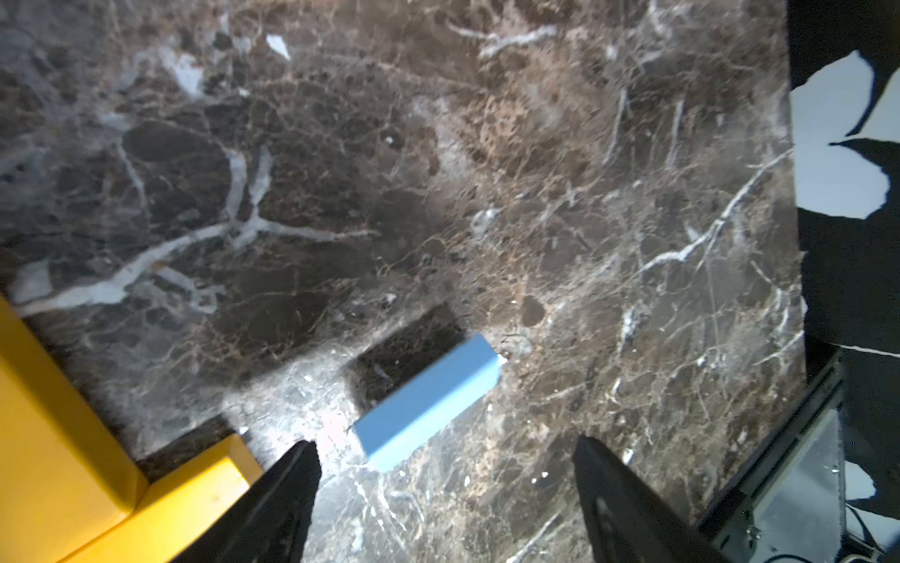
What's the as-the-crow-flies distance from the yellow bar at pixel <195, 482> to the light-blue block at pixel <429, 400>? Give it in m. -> 0.077
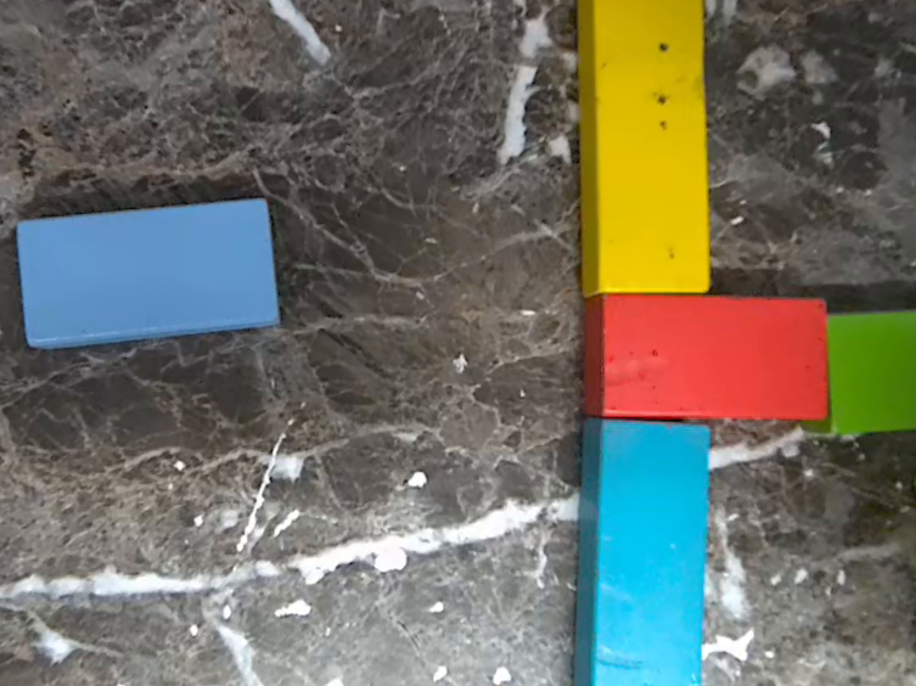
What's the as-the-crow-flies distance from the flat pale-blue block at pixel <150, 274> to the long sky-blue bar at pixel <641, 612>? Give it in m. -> 0.145
